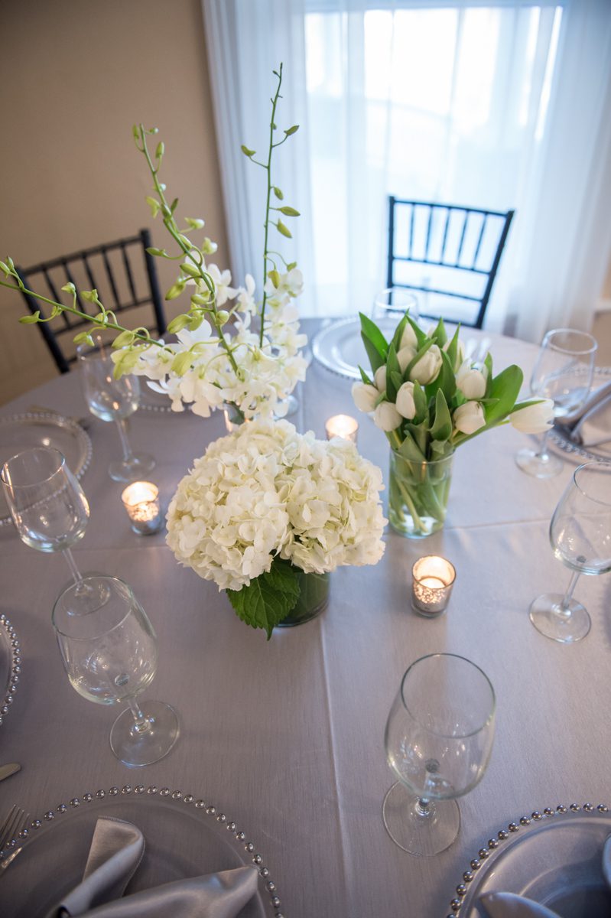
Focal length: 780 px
The lit votive candle at 431,584 closer than 70 centimetres to the lens? (yes/no)
=> No.
From this vantage point, how far off is pixel 234,669, in centimeters? Answer in a sentence.
=> That's 87.2 centimetres.
How far does pixel 460,377 lie from the point of view of this shot, in centimeters? Tell me briefly.
=> Depth: 87.0 centimetres.
220 centimetres — is the clear glass cylinder vase at 418,495 closer than that to the camera? (yes/no)
=> Yes.
Looking at this photo, what's the depth of the white tulip bouquet at 435,413, in centimeters? Tell me briefly.
=> Approximately 87.7 centimetres.
Estimate how far from the lens pixel 281,375 is. I need it in centimeters. Tell me briefly.
=> Maybe 90.0 centimetres.
